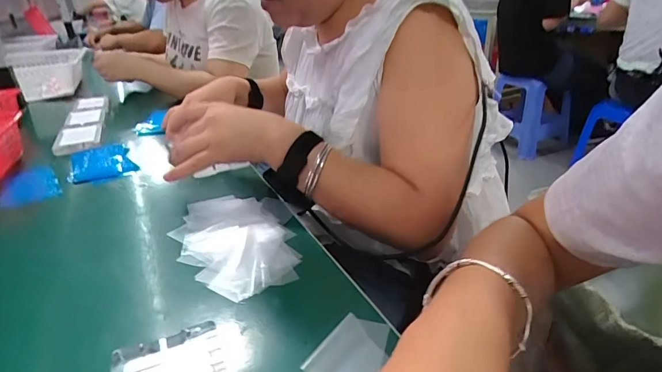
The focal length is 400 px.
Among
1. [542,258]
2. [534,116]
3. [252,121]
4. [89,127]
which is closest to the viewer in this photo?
[542,258]

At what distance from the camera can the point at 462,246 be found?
1.870 ft

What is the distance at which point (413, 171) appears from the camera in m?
0.733

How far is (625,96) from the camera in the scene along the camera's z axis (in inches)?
58.85

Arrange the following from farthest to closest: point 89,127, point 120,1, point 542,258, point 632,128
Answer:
point 120,1 > point 89,127 > point 542,258 > point 632,128

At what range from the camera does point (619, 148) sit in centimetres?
25.7

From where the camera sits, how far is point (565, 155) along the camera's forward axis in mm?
2212

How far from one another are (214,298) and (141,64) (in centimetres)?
73.8

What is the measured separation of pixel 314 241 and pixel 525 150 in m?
1.966

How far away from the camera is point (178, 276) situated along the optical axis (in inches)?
13.82

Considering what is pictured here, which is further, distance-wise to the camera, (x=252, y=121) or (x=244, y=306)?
(x=252, y=121)

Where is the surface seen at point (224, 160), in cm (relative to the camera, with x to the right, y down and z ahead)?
(-12.1, -2.8, 45.6)

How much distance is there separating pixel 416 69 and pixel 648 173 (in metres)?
0.356

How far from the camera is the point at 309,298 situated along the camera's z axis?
338 mm

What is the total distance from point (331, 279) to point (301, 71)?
1.234 ft

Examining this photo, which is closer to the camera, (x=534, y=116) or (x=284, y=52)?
(x=284, y=52)

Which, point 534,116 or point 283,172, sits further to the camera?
point 534,116

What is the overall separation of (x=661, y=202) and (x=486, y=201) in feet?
1.224

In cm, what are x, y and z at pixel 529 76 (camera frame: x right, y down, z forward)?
(105.2, -58.2, 213.9)

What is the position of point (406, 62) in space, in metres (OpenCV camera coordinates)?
(0.095, -0.157, 0.512)

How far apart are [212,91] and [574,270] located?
22.42 inches

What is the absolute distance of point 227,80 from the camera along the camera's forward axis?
673 mm

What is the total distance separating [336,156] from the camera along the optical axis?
0.440 m
